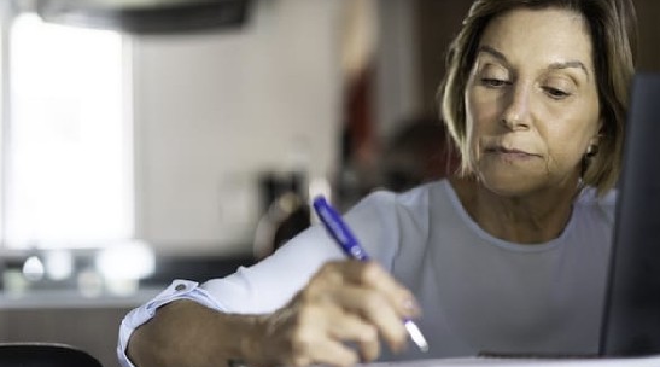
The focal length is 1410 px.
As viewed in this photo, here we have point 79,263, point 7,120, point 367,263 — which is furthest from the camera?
point 7,120

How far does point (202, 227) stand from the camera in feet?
32.4

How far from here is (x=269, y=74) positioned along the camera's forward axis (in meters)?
9.91

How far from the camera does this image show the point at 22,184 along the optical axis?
961 cm

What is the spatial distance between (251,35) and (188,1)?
5.64 meters

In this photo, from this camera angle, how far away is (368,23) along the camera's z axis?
7.47m

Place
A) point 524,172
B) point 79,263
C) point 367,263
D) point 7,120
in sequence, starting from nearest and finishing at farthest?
1. point 367,263
2. point 524,172
3. point 79,263
4. point 7,120

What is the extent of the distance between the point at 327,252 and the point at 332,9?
859 centimetres

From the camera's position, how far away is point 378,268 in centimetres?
104

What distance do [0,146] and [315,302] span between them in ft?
28.8

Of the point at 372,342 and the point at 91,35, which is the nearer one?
the point at 372,342

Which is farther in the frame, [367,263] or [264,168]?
[264,168]

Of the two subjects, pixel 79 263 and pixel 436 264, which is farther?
pixel 79 263

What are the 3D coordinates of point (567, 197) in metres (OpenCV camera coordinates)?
(0.29, 0.02, 1.72)

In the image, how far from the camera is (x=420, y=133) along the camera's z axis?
18.1ft

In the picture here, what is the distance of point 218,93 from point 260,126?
37 cm

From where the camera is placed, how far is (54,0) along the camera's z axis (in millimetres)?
4125

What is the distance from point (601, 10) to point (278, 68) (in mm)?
8326

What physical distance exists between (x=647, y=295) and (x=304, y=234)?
22.5 inches

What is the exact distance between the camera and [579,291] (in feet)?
5.50

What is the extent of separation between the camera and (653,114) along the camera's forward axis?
3.43ft

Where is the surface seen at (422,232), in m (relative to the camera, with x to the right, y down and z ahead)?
(0.11, 0.06, 1.73)

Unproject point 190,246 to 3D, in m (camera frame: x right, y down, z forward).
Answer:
(-0.97, 0.44, 9.77)
